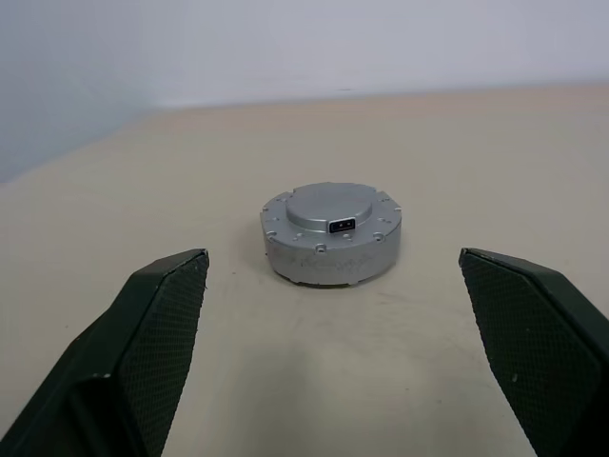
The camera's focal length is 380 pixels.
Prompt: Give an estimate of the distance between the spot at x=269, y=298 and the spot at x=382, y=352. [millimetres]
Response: Estimated: 70 millimeters.

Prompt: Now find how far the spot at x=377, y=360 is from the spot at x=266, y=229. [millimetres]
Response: Best guess: 99 millimeters.

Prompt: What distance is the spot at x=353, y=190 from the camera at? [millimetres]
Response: I'd estimate 247 millimeters.

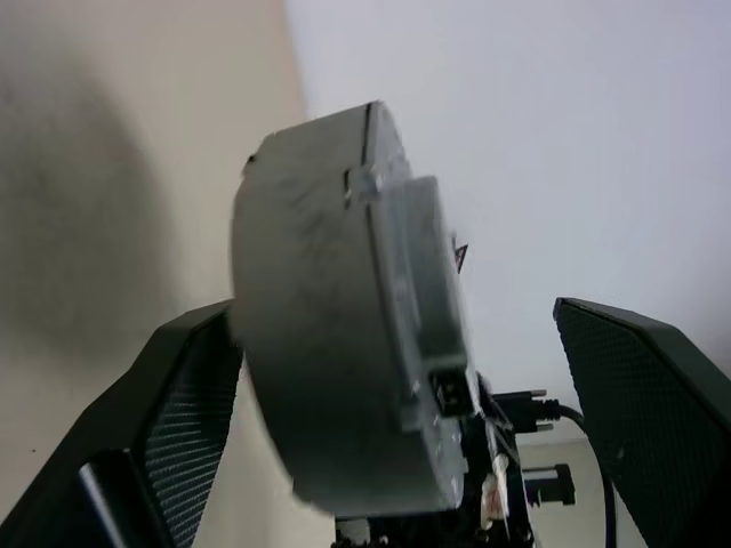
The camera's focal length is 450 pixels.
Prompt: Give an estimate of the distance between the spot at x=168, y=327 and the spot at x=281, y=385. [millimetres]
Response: Estimated: 23 millimeters.

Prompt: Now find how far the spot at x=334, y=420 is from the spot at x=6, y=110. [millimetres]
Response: Best guess: 134 millimeters.

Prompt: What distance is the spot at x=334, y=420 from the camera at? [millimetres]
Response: I'd estimate 73 millimeters.

